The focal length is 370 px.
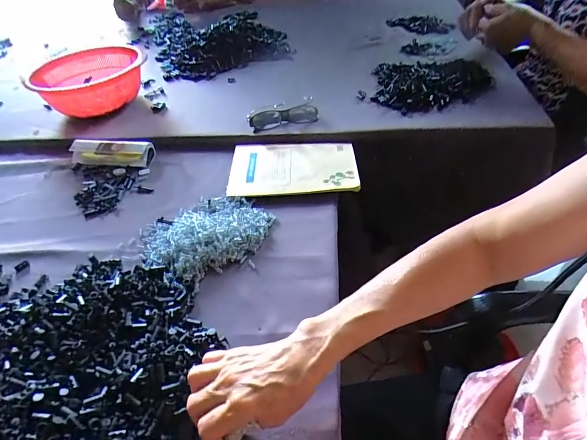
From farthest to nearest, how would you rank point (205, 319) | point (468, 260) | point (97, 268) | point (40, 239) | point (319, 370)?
point (40, 239) > point (97, 268) > point (205, 319) > point (468, 260) > point (319, 370)

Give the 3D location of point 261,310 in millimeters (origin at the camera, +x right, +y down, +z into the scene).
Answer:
(-39, 109, 440)

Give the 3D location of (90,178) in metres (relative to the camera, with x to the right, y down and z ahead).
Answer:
(-0.364, -0.075, 0.662)

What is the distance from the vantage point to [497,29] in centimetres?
73.1

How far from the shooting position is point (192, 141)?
2.291 feet

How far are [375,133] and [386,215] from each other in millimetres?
151

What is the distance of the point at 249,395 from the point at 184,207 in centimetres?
35.9

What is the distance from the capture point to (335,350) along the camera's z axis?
331mm

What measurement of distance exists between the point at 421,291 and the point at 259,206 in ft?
0.926

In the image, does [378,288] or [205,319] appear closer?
[378,288]

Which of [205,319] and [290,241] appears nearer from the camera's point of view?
[205,319]

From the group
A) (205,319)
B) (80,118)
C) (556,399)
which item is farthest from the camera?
(80,118)

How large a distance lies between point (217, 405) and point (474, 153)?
576 millimetres

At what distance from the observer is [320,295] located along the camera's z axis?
0.455 metres

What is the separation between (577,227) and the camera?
297mm

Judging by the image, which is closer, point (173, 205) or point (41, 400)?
point (41, 400)

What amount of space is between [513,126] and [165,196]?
599mm

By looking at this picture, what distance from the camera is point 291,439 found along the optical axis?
33.9 cm

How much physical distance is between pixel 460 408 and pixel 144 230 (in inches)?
18.60

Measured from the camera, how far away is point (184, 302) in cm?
45.1

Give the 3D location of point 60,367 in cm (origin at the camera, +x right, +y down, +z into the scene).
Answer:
(-24.4, 15.5, 38.6)

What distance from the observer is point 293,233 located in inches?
21.05

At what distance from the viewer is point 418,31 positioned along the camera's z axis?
1033 mm
